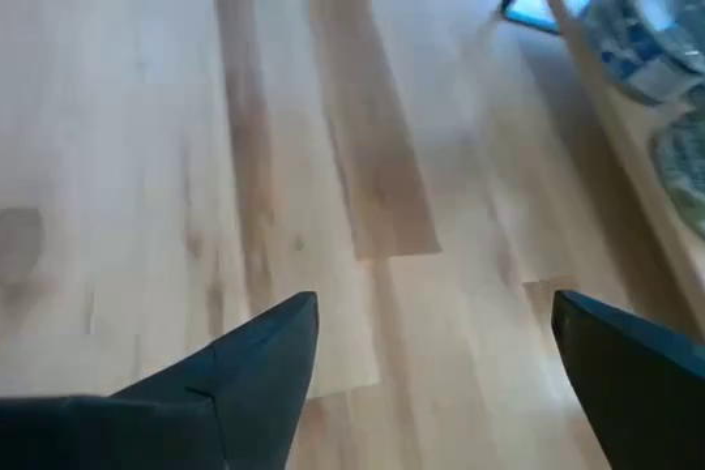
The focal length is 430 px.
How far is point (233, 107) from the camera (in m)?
0.177
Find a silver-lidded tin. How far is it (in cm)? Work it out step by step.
Location: (656, 63)
Edge pixels: (604, 65), (678, 25)
Apparent span = sqrt((678 - 604)^2 + (65 - 25)^2) = 84 px
Real span ≈ 4.7 cm
Depth = focal length * real span / apparent span = 430 * 4.7 / 84 = 24.1 cm
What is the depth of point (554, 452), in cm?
17.9
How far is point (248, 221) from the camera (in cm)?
15.9
